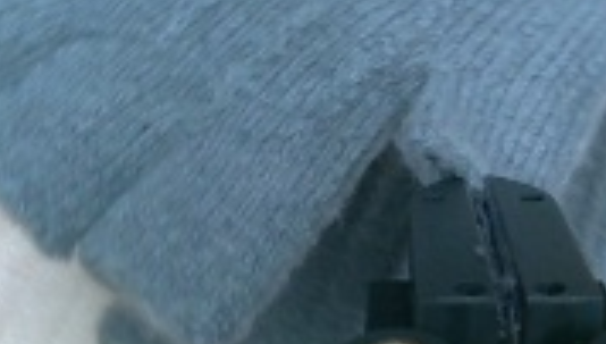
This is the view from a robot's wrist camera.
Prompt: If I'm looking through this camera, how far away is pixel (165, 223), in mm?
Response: It's about 108 millimeters away.

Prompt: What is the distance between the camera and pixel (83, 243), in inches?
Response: 4.3 inches or so.

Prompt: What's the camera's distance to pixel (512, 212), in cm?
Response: It's 9.6 centimeters away.

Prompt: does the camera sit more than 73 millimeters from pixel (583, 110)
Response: yes

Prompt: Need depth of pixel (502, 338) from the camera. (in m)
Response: Around 0.079 meters.

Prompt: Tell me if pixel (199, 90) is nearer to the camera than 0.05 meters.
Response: no

